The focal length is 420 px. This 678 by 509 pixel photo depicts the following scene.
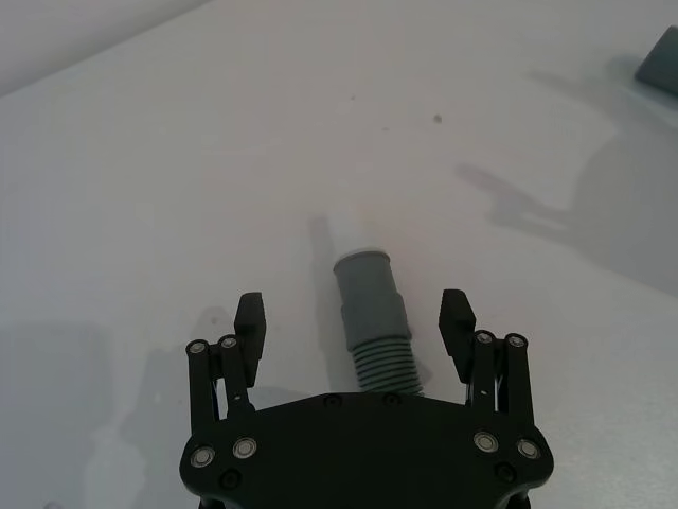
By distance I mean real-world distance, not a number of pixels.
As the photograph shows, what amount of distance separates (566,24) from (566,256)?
0.619 feet

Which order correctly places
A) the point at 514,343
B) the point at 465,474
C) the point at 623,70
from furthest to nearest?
1. the point at 623,70
2. the point at 514,343
3. the point at 465,474

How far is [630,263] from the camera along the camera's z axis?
0.22 meters

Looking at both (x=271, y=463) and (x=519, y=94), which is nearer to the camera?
(x=271, y=463)

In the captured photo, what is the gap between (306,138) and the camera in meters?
0.27

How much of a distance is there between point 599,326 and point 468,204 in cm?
9.1

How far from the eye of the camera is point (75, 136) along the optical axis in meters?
0.28

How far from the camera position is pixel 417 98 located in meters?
0.27

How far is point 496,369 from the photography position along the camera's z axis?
0.14 metres

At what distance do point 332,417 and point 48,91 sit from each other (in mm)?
334

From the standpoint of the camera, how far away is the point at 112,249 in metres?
0.24

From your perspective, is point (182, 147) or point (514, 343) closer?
point (514, 343)

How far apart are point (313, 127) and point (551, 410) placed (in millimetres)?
207

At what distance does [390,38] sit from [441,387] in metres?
0.24

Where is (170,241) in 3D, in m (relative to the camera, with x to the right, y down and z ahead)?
(-0.097, -0.009, 0.241)

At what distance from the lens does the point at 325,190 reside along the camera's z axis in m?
0.25

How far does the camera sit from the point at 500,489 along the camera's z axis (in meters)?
0.09

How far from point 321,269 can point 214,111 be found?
14.0 centimetres

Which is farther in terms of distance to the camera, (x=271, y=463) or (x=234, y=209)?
(x=234, y=209)

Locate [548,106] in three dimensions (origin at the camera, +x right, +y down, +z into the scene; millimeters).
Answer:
(136, -97, 268)

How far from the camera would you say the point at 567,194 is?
9.43 inches

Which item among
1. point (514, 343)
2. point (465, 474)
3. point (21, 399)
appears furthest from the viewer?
point (21, 399)

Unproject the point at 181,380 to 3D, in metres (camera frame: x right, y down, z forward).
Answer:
(-0.078, 0.061, 0.206)
